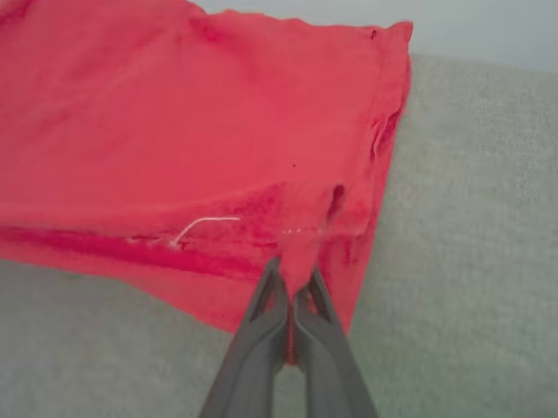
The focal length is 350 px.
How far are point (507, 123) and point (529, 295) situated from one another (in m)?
0.11

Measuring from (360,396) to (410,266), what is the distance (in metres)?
0.11

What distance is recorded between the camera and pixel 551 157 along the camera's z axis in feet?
0.62

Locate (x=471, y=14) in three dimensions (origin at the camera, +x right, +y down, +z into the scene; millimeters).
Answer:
(199, -201, 357)

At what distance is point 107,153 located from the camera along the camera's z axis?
21.1 centimetres

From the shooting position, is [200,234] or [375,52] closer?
[200,234]

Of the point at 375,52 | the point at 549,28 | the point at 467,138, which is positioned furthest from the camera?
the point at 549,28

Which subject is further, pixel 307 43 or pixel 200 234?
pixel 307 43

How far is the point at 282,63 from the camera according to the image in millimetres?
240

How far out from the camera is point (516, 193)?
0.18 meters

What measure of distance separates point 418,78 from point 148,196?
0.631ft

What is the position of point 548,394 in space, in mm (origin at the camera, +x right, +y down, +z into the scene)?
(102, 70, 130)

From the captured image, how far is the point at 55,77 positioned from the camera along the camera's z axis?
0.26 metres

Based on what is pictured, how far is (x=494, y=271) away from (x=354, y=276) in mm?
63

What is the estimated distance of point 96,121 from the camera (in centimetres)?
23.0

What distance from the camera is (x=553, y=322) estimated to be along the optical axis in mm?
142

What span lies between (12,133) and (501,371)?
0.30m

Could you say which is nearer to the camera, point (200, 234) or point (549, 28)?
point (200, 234)

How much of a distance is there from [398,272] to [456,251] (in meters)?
0.03

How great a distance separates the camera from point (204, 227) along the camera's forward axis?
165 mm

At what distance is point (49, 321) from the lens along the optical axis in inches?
6.86

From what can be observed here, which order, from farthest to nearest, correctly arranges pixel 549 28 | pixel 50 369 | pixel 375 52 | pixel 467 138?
pixel 549 28, pixel 375 52, pixel 467 138, pixel 50 369

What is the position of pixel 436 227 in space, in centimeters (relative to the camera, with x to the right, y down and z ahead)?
(7.7, 0.9, 17.2)
